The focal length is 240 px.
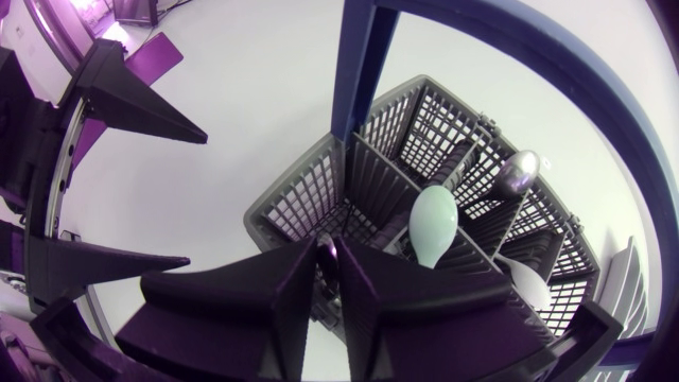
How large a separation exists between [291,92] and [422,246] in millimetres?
258

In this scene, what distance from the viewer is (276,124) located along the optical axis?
279mm

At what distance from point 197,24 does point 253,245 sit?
52.3cm

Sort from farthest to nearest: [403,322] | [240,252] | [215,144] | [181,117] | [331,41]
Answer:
1. [331,41]
2. [215,144]
3. [240,252]
4. [181,117]
5. [403,322]

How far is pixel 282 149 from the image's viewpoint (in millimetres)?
265

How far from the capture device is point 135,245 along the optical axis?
8.68 inches

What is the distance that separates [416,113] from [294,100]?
169 millimetres

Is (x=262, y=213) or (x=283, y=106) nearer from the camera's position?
(x=262, y=213)

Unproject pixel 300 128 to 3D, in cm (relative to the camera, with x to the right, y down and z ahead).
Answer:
(-3.4, -5.8, 27.5)

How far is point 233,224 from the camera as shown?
231 millimetres

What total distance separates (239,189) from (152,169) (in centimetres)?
14.6

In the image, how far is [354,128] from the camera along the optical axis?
13.7 centimetres

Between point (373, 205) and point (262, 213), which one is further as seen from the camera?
point (373, 205)

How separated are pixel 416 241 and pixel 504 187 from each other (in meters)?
0.076

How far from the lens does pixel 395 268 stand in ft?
0.200

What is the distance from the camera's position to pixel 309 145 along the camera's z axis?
0.870 feet

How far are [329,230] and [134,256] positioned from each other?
16.5 cm

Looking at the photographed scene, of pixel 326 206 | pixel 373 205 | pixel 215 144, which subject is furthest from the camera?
pixel 215 144

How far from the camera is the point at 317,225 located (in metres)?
0.212

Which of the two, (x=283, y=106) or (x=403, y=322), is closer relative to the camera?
(x=403, y=322)

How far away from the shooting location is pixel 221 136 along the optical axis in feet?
0.908

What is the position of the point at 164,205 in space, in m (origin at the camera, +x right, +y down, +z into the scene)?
(-0.199, 0.032, 0.241)

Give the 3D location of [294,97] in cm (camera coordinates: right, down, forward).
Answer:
(-4.5, -10.5, 29.6)
